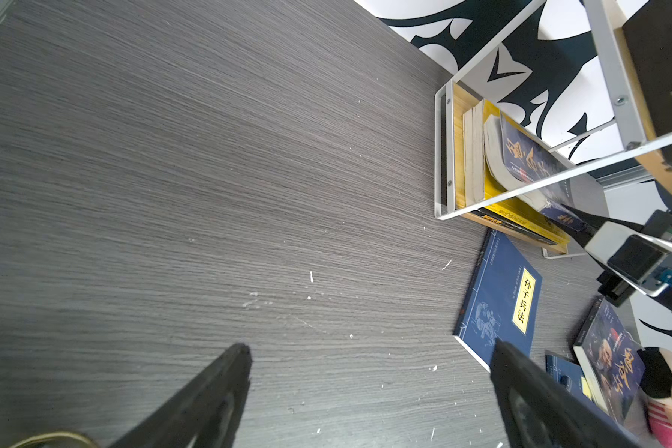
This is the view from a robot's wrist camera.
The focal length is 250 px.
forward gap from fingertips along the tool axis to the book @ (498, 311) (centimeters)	19.9
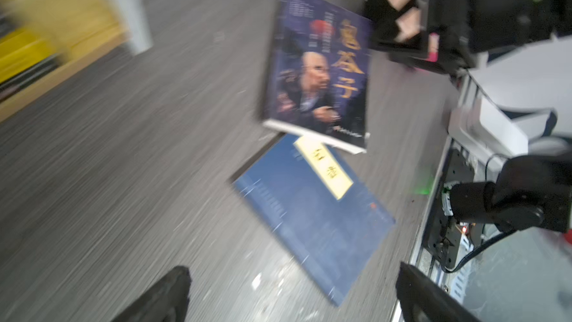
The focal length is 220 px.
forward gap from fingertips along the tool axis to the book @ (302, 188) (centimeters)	15.7
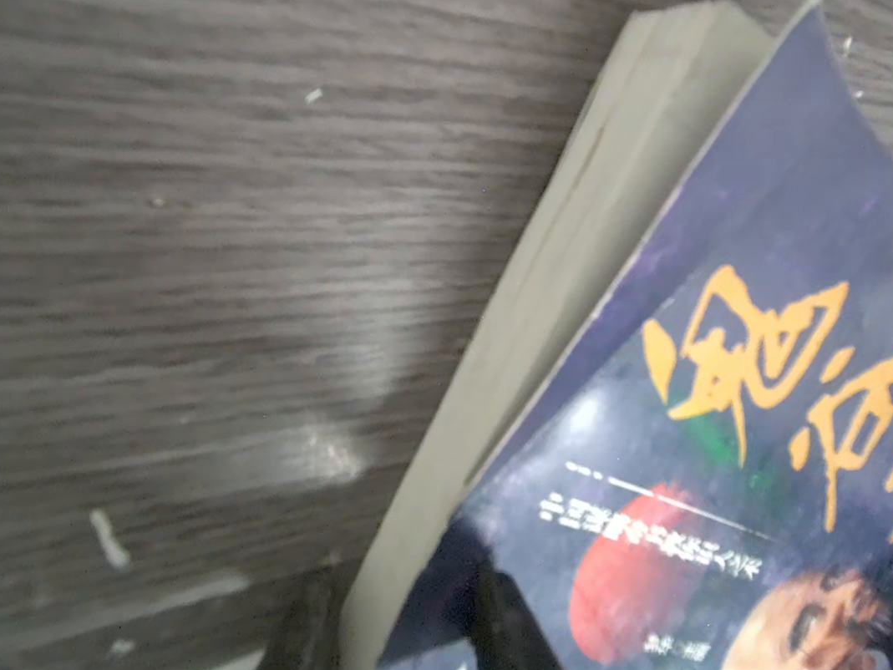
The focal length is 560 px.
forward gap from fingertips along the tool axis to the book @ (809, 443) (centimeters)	2.0
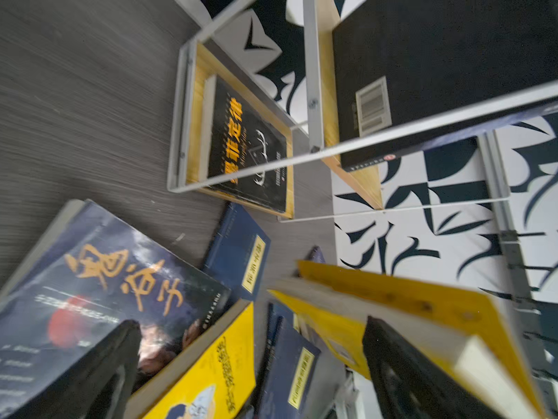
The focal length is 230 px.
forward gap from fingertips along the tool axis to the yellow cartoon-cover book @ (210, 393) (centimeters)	9.5
